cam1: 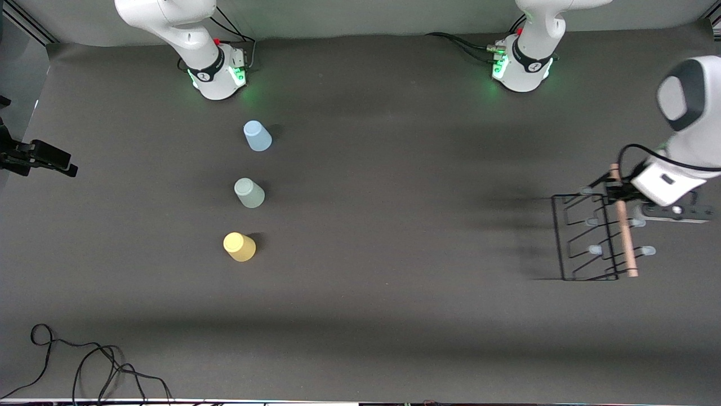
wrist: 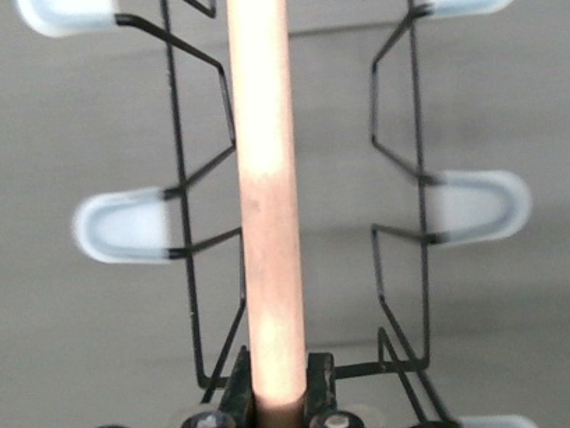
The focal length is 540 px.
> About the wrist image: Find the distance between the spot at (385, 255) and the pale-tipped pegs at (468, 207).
The distance of the spot at (385, 255) from the pale-tipped pegs at (468, 207) is about 0.265 meters.
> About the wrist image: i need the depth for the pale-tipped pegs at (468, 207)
The pale-tipped pegs at (468, 207) is at a depth of 0.152 meters.
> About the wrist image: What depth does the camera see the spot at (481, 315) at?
The z-distance from the camera to the spot at (481, 315) is 0.415 meters.
